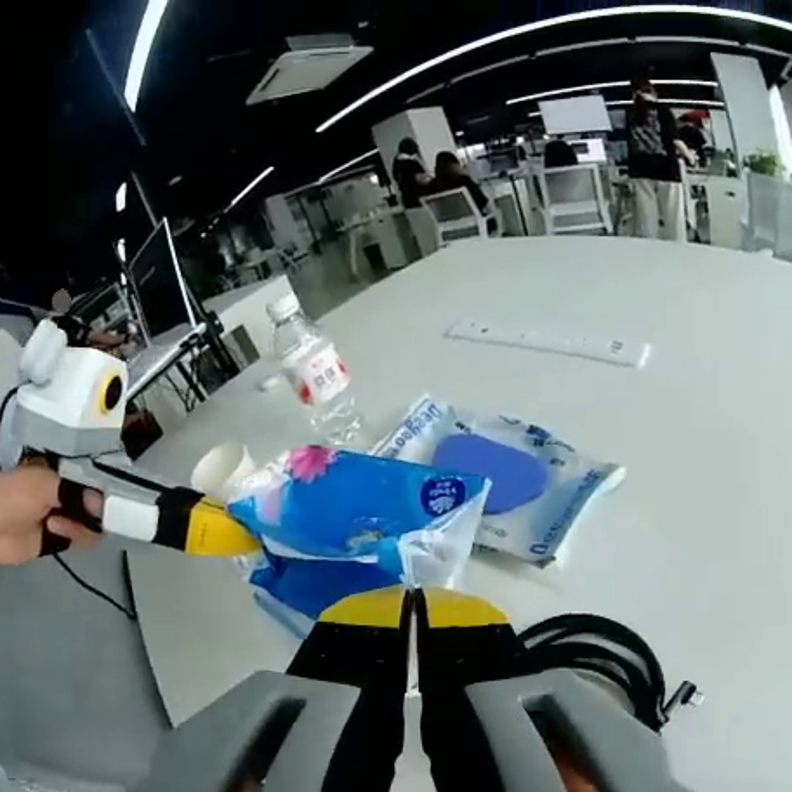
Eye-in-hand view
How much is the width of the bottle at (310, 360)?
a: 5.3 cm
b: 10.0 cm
a
